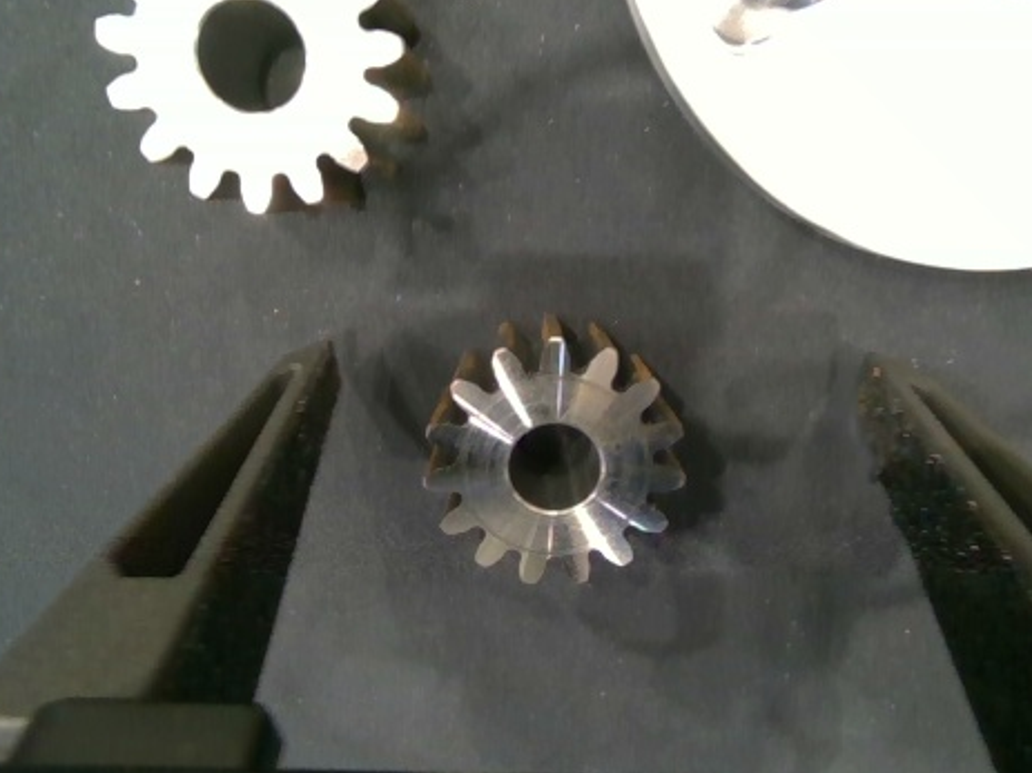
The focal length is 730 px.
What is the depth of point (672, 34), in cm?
11.5
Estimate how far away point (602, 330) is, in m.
0.134
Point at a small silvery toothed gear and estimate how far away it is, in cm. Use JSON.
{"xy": [261, 61], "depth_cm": 11.9}
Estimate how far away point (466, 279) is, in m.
0.133
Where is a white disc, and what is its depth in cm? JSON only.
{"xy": [990, 128], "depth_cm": 12.0}
